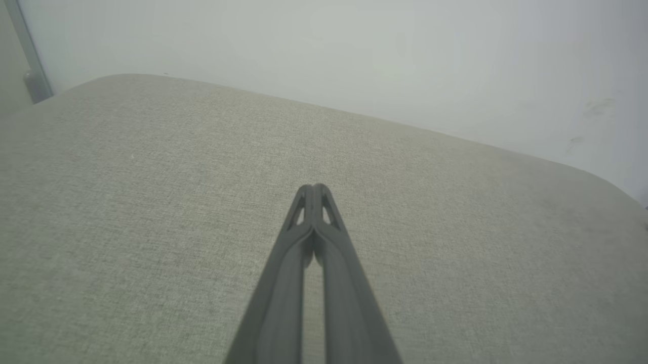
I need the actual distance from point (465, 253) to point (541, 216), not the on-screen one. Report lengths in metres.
Around 0.165 m.

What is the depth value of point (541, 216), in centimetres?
Approximately 31.4 cm.

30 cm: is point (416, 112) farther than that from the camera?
Yes.

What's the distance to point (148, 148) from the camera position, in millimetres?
I'd estimate 264 mm.

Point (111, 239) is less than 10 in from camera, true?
Yes.

